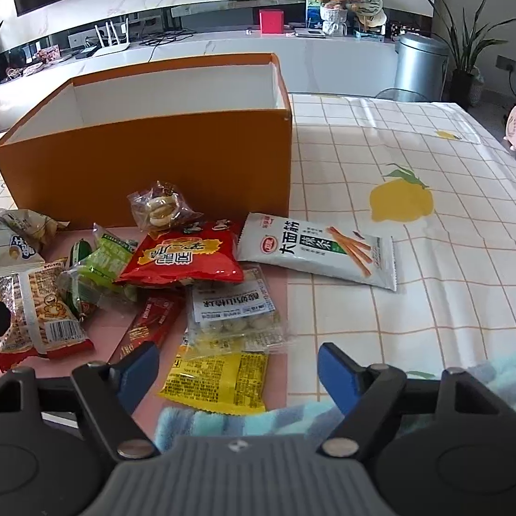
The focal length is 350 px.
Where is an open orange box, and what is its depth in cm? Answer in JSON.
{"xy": [151, 152], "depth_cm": 27.6}
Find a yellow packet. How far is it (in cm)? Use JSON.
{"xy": [216, 376], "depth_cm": 21.3}
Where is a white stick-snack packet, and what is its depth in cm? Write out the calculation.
Pixel: (318, 250)
Edges: (241, 233), (395, 263)
Size in pixels = √((395 - 241)² + (263 - 233)²) = 157 px
Real size ≈ 13.9 cm
Depth = focal length × real size / size in pixels = 350 × 13.9 / 157 = 31.0 cm
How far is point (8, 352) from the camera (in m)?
0.213
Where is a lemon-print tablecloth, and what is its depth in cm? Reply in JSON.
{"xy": [430, 278], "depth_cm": 26.8}
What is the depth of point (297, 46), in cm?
141.8
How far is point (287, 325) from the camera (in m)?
0.257
